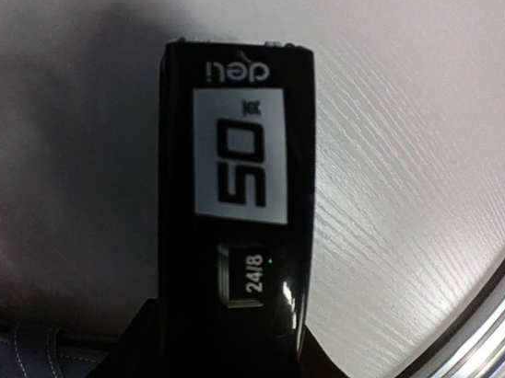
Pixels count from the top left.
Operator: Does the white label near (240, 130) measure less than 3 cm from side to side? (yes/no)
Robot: yes
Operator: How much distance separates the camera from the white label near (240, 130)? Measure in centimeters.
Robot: Maybe 5.8 cm.
